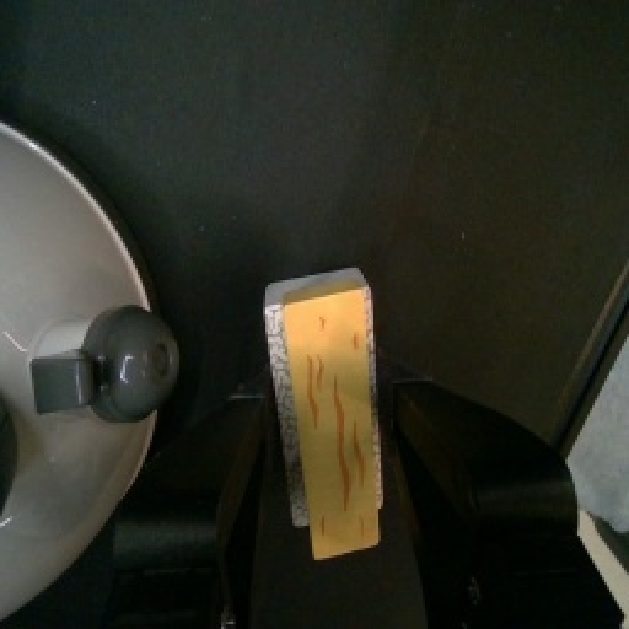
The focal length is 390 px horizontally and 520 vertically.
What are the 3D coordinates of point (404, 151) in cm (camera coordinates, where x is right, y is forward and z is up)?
(3.4, 14.9, 4.8)

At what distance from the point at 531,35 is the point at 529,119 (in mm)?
22

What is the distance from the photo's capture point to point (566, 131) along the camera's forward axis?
153 mm

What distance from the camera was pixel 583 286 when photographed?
0.564 feet

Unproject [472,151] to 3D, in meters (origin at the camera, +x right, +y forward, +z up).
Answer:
(0.062, 0.151, 0.049)

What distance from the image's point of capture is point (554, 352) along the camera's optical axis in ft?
0.586

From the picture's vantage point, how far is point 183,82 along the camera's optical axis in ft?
0.443

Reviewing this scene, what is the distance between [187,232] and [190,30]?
0.052 meters

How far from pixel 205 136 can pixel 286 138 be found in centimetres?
3.0

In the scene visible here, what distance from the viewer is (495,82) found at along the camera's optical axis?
14.6cm

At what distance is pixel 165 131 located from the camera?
0.138 m

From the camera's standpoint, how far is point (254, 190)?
147 millimetres

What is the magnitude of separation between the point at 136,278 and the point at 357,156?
0.087m

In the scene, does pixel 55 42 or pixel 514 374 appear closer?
pixel 55 42

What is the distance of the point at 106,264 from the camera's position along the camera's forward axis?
12.4 cm
